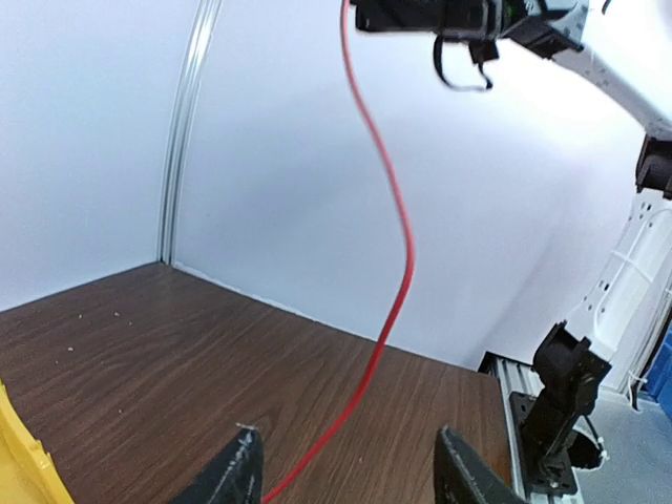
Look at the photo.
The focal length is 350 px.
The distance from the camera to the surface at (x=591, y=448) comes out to 0.350m.
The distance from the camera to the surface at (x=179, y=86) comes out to 0.625m.
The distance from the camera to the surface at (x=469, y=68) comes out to 0.495m.
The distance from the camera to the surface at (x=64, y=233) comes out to 0.472m.
